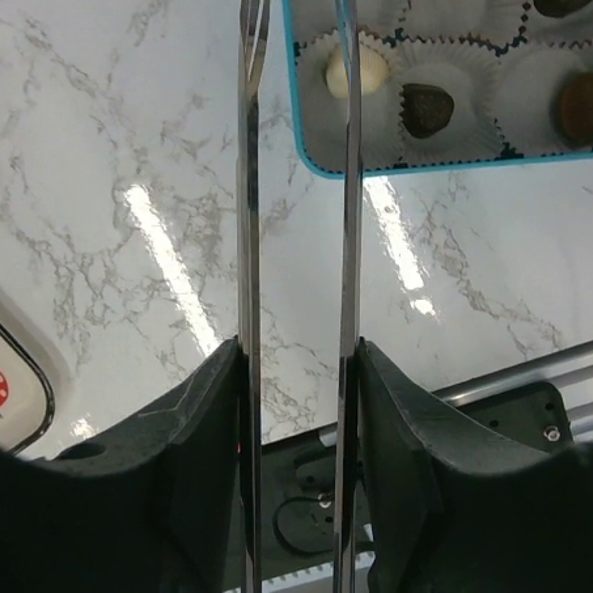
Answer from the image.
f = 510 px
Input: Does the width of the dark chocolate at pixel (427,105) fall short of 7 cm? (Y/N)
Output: Y
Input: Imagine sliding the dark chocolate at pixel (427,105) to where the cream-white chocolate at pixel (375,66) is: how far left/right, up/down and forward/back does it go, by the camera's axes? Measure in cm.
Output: left 3.2 cm; up 1.6 cm; back 1.6 cm
